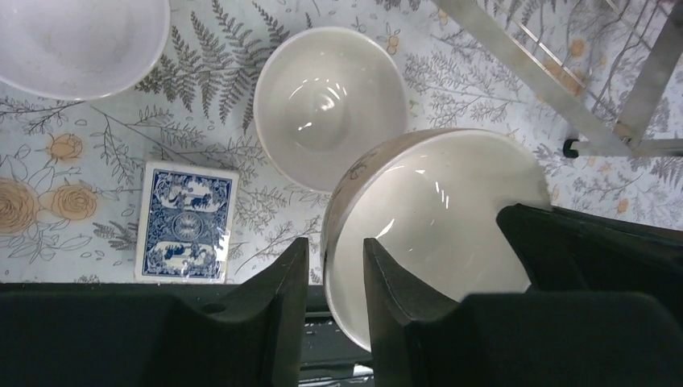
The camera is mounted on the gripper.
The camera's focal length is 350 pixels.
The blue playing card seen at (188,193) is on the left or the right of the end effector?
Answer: The blue playing card lies to the gripper's left.
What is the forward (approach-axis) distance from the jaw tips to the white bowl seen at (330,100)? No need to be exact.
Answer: To be level with the white bowl seen at (330,100), the gripper must still advance 18 cm.
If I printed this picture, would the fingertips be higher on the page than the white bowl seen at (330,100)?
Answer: No.
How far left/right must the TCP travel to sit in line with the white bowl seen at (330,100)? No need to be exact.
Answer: To be in line with the white bowl seen at (330,100), the fingertips should slide 1 cm to the left.
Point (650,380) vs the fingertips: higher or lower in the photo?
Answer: Point (650,380) is lower in the photo.
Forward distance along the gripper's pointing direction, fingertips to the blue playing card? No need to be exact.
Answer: The approach-axis offset between the TCP and the blue playing card is 9 cm.
